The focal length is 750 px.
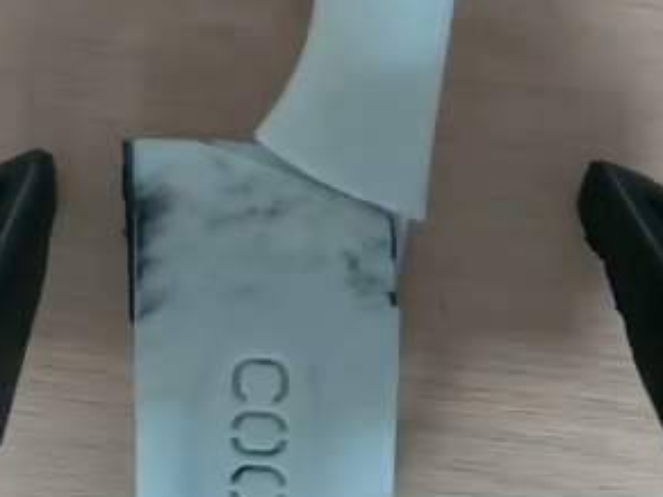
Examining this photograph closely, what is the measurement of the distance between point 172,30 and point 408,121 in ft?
0.15

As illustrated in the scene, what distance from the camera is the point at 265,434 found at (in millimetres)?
129

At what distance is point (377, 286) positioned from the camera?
0.13 metres

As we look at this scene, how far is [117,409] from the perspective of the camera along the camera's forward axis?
137 millimetres

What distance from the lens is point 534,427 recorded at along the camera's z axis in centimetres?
14.6

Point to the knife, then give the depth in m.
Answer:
[269, 368], 0.128 m

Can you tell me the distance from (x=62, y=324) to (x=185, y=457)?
33 mm

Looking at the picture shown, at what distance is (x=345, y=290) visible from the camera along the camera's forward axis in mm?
128

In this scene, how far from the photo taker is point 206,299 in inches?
4.97

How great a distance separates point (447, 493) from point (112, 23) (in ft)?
0.35

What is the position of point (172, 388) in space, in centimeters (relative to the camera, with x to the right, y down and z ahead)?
(-2.8, 2.4, 12.7)

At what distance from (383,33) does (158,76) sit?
4.1 cm

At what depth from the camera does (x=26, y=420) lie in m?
0.14

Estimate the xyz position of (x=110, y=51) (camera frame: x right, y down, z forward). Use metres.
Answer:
(-0.040, -0.036, 0.130)

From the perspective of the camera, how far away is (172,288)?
4.96 inches
